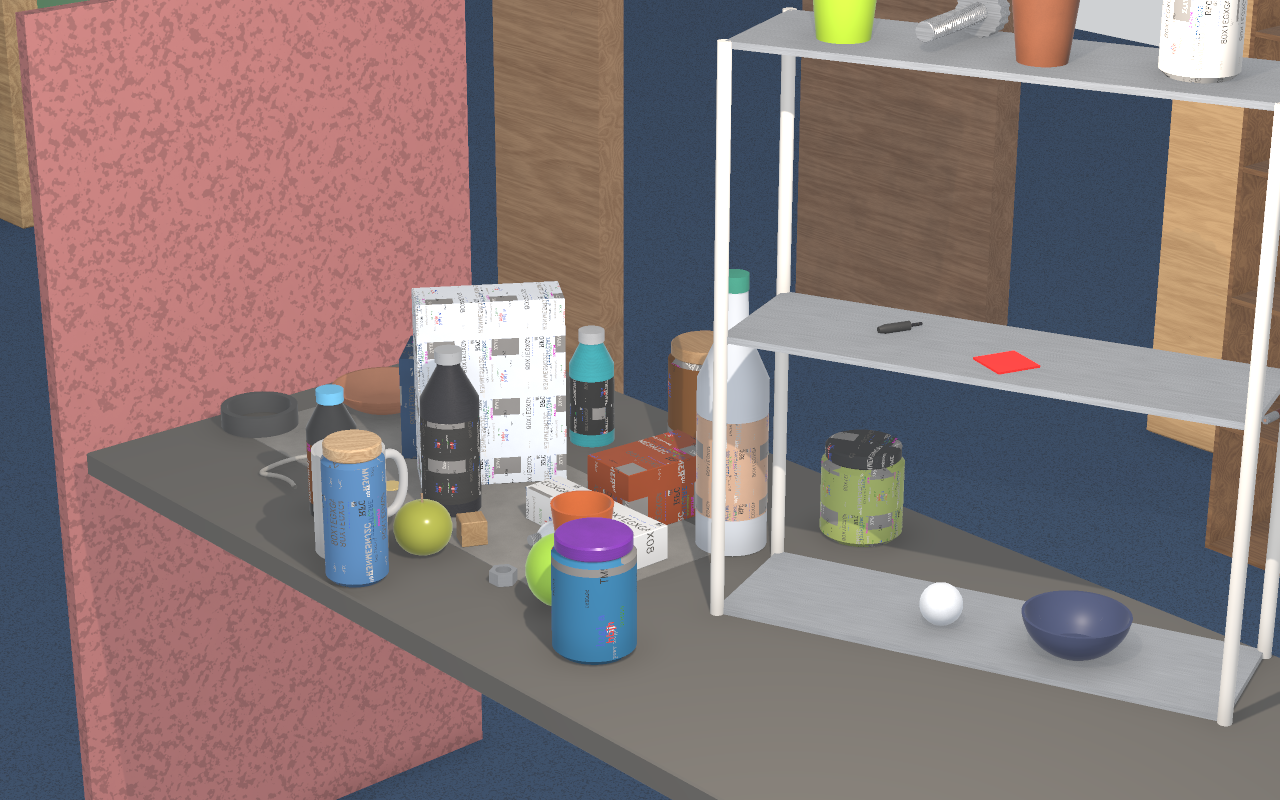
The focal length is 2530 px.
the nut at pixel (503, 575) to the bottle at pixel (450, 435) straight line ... 0.20 m.
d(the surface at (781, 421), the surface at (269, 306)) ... 0.79 m.
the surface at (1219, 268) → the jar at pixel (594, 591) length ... 2.33 m.
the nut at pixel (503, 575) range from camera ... 2.60 m.
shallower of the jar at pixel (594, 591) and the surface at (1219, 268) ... The jar at pixel (594, 591).
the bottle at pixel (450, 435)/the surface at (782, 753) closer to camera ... The surface at (782, 753).
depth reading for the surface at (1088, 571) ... 4.09 m.
